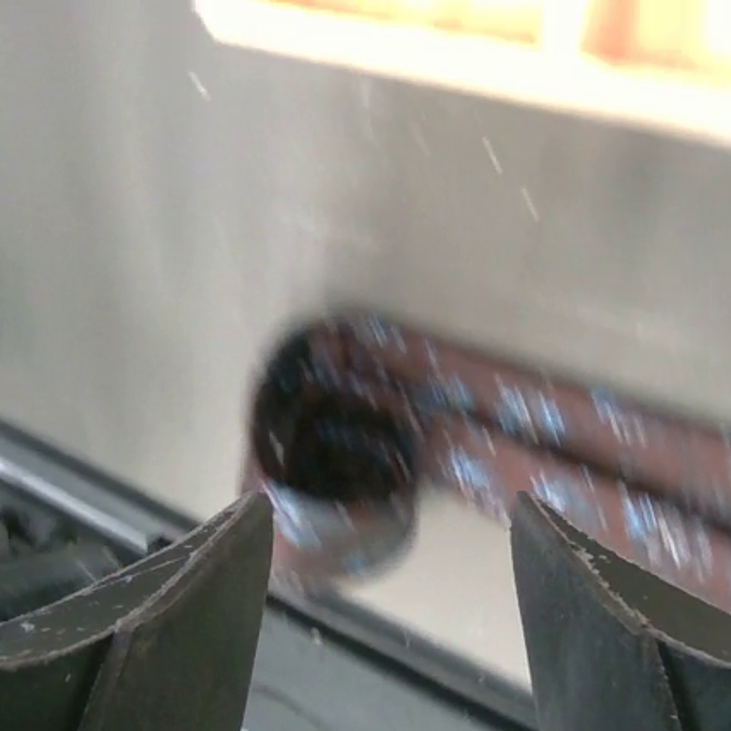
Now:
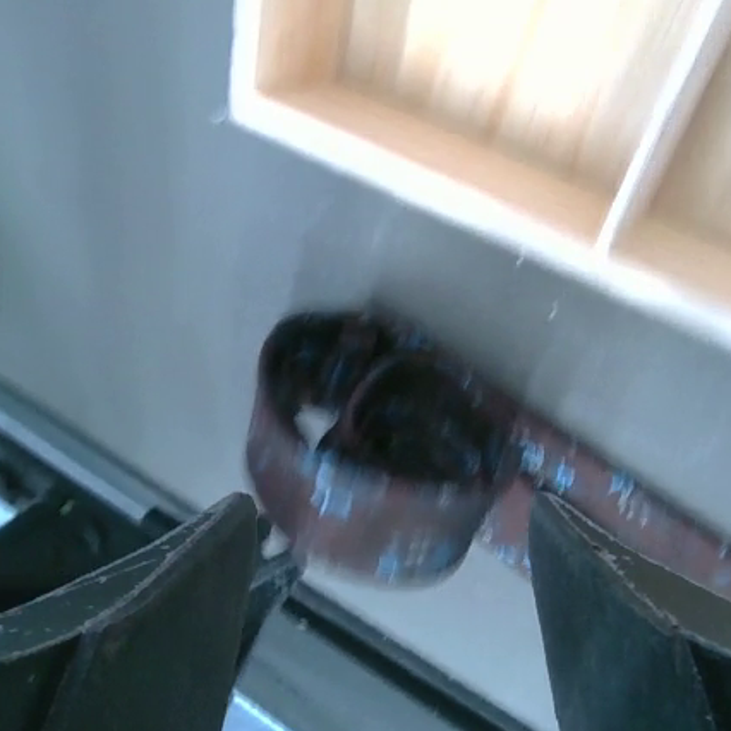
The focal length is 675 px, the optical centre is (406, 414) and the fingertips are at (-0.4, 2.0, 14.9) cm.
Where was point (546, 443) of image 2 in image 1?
[520, 386]
